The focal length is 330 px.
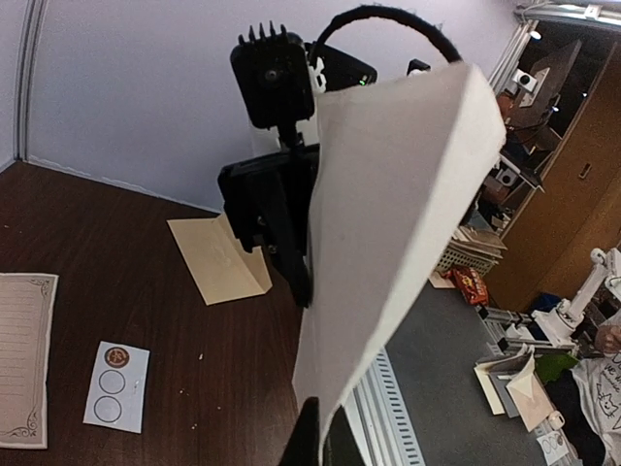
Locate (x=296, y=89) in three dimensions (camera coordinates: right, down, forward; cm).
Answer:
(-1.2, -7.8, 15.5)

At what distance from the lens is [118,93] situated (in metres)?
0.546

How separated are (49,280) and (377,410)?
0.517m

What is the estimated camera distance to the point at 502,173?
812mm

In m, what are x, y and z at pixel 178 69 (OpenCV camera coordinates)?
(-0.281, -0.345, 0.548)

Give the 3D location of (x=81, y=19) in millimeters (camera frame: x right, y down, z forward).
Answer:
(-483, -451, 433)

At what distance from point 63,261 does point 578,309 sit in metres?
1.301

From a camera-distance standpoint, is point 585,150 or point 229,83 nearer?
point 229,83

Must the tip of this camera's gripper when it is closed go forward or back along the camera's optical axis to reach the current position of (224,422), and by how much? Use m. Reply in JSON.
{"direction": "forward", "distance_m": 0.243}

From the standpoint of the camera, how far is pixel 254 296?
1.746ft

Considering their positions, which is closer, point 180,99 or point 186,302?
point 186,302

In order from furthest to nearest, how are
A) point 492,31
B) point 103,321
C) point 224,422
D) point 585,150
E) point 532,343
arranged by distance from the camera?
point 585,150 > point 532,343 > point 492,31 > point 103,321 > point 224,422

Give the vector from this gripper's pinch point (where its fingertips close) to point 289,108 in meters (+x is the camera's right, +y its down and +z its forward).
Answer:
(-0.017, -0.125, 0.072)

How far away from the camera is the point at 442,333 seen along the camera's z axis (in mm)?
658

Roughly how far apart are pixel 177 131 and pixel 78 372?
50.9 cm

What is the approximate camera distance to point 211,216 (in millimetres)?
666

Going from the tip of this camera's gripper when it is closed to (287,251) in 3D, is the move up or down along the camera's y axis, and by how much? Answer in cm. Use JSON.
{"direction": "up", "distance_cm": 4.9}

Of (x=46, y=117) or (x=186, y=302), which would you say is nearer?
(x=186, y=302)

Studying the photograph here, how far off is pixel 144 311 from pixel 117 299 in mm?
44

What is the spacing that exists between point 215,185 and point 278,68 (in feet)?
1.986

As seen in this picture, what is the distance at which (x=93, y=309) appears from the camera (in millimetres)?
369

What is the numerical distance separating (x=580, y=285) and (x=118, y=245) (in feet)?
10.062

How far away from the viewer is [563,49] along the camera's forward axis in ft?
1.600

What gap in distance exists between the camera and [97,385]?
0.959 feet

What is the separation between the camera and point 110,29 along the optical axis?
0.465 meters

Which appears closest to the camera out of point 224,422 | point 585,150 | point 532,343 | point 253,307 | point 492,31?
point 224,422

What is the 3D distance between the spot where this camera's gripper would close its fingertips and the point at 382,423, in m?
0.398
